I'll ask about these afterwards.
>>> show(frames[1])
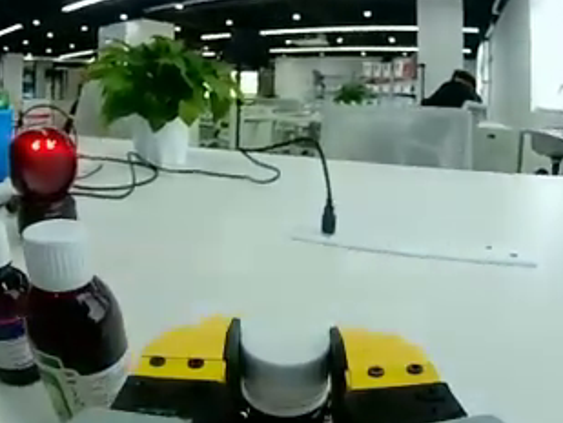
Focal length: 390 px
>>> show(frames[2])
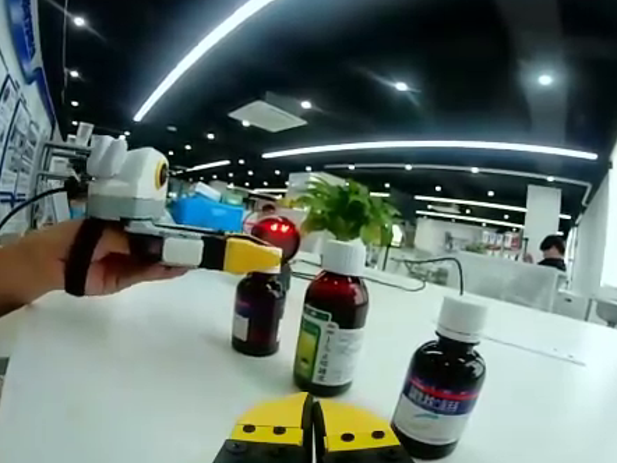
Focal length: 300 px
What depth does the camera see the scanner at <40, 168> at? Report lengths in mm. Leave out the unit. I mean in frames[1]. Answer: 373
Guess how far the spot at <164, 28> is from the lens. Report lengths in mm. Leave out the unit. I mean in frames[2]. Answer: 2365
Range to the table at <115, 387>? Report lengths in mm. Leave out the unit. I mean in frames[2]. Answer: 148
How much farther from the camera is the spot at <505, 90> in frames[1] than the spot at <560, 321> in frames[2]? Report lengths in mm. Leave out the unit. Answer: 3652
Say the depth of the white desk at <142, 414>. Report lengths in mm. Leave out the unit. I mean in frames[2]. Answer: 131
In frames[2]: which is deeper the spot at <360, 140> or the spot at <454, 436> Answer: spot at <360, 140>
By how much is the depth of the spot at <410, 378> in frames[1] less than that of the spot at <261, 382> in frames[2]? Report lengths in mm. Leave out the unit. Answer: 128
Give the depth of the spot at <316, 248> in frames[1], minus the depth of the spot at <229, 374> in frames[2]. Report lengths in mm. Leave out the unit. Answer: 234
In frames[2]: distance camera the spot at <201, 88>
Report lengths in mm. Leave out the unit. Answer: 3700
